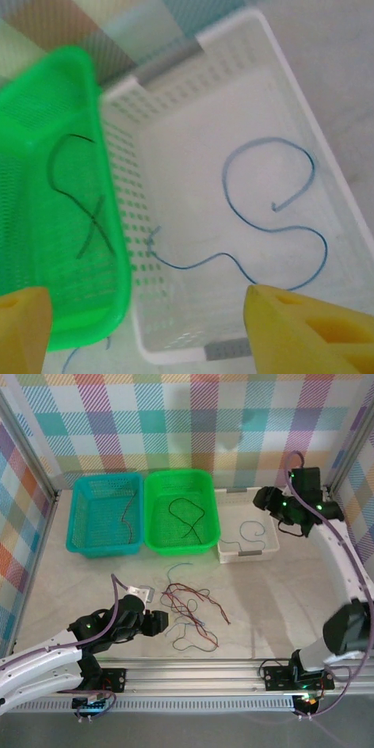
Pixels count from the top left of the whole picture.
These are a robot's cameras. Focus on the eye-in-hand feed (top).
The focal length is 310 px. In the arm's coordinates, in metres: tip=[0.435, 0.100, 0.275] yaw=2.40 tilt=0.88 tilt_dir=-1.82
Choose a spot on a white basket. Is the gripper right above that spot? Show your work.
White basket: pixel (193, 128)
Where the gripper would land: (276, 283)
Offset right in the picture ≈ -0.077 m
Offset up in the picture ≈ 0.189 m
Picture right, in the arm's axes = (cos(yaw), sin(yaw)) = (cos(2.40), sin(2.40)) = (-0.737, 0.675)
Picture up, in the arm's axes = (-sin(yaw), cos(yaw)) = (-0.675, -0.737)
Move = offset right · picture right + offset up · picture up = -0.077 · (-0.737, 0.675) + 0.189 · (-0.675, -0.737) = (-0.071, -0.191) m
New position = tip + move = (0.435, 0.100) + (-0.071, -0.191) = (0.364, -0.091) m
Distance to move = √((-0.071)² + (-0.191)²) = 0.204 m
Lined up (within 0.02 m)? 0.204 ≥ 0.02, so no
